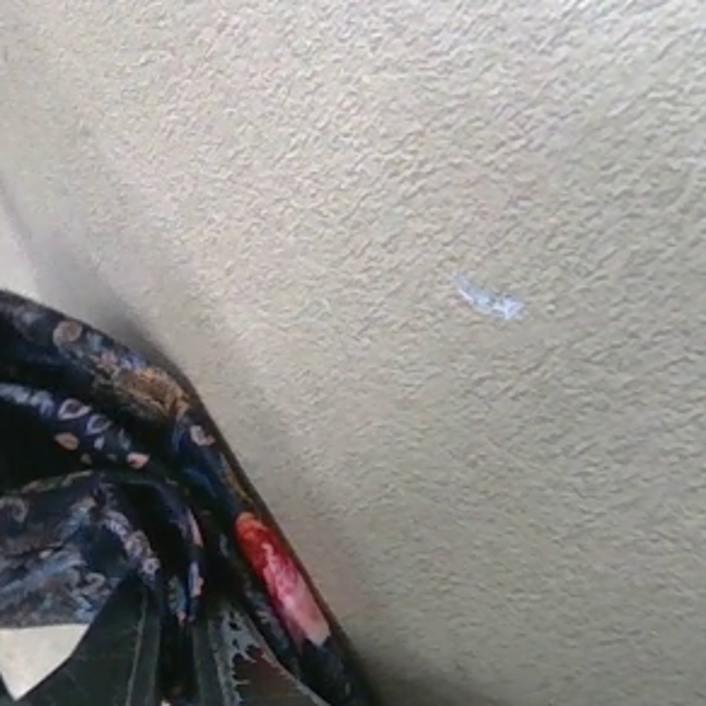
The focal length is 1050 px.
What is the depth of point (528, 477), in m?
0.095
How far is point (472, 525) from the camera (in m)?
0.104
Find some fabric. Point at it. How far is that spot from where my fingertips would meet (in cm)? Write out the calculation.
Where the fingertips would meet: at (181, 601), depth ≈ 14.6 cm
Fabric: at (90, 496), depth ≈ 13.7 cm
Ahead = object depth − fingertip depth = 13.7 − 14.6 = -0.9 cm
Right of the fingertips ≈ -1.2 cm
Down from the fingertips ≈ -1.6 cm
Straight-line distance = √(ahead² + right² + down²) = √((-0.9)² + (-1.2)² + (-1.6)²) = 2.2 cm
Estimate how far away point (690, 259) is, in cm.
7.4
